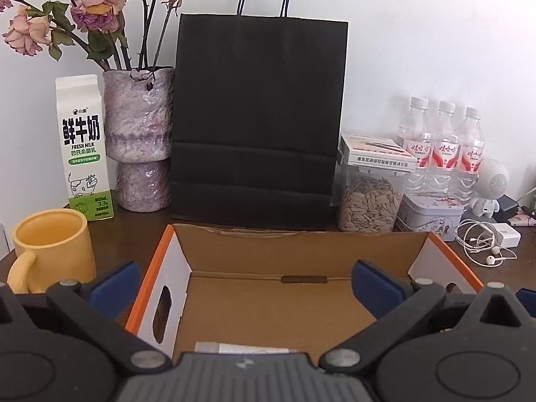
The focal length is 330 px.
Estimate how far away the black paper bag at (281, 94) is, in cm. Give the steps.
Real span ≈ 24.7 cm
Edges: (175, 86), (341, 100)
Span in pixels = √((341 - 175)² + (100 - 86)²) = 167 px
Distance = focal length × real span / span in pixels = 330 × 24.7 / 167 = 48.8 cm
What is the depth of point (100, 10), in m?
0.355
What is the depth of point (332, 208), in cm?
56.2
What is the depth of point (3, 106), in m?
0.620
